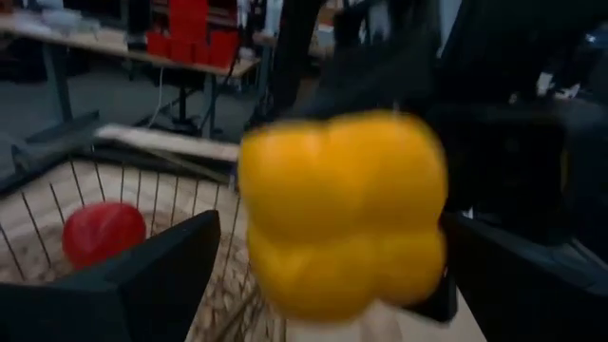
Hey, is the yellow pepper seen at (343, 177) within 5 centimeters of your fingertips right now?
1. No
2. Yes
2. Yes
